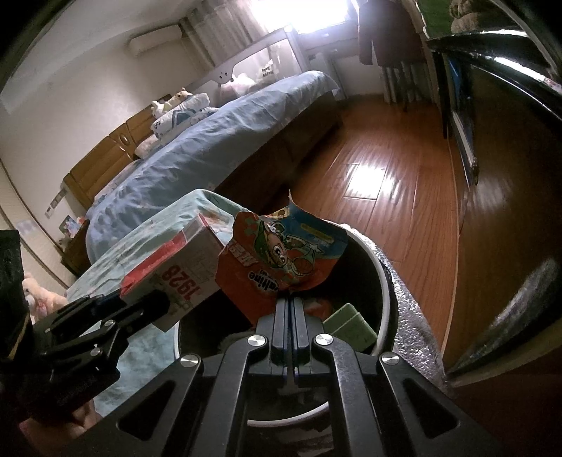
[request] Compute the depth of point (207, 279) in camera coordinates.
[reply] About 5.6 inches
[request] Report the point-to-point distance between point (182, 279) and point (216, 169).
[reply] About 27.9 inches
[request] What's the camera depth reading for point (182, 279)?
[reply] About 5.2 inches
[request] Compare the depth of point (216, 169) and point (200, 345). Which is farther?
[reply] Point (216, 169)
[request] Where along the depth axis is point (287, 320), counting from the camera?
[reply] About 3.6 inches
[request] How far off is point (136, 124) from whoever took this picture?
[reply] About 73.0 inches
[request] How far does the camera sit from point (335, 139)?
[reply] About 54.5 inches
